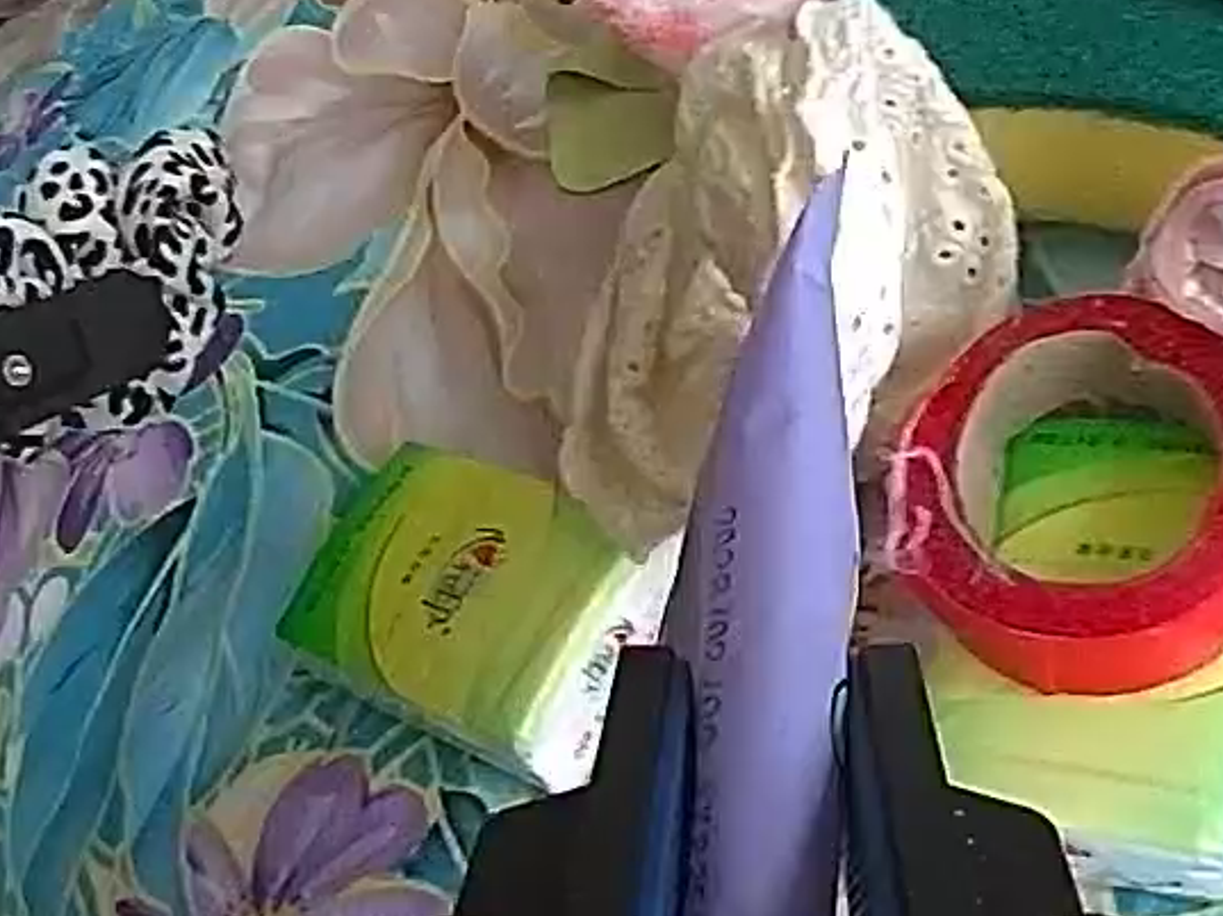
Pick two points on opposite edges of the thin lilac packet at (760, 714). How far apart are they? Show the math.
Actual size ≈ 1.2 cm
Edges: (689, 710), (839, 720)
Apparent size = √((839 - 689)² + (720 - 710)²) = 150 px
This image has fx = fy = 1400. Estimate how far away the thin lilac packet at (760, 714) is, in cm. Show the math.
Distance = focal length · actual size / apparent size = 1400 · 1.2 / 150 = 11.2 cm
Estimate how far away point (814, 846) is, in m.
0.102
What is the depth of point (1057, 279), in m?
0.242
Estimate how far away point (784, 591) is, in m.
0.112
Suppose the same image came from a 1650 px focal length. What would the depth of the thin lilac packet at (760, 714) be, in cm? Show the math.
Distance = focal length · actual size / apparent size = 1650 · 1.2 / 150 = 13.2 cm
